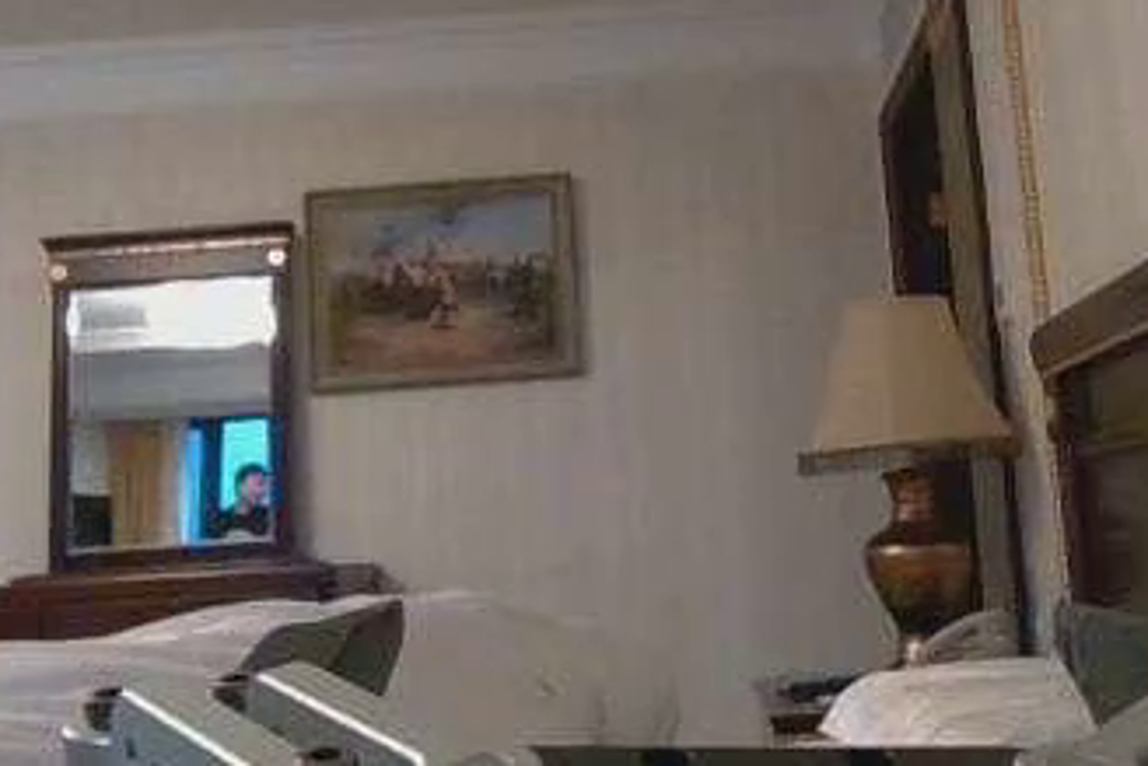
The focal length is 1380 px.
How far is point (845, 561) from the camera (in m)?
3.826
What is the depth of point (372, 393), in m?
3.942
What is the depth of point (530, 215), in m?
4.019
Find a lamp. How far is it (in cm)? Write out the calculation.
Pixel: (904, 400)
Opposite edges: (841, 325), (975, 579)
Apparent size = √((975 − 841)² + (579 − 325)²) = 287 px
Actual size ≈ 54.5 cm
Distance from the camera = focal length × actual size / apparent size = 1380 × 54.5 / 287 = 262.1 cm
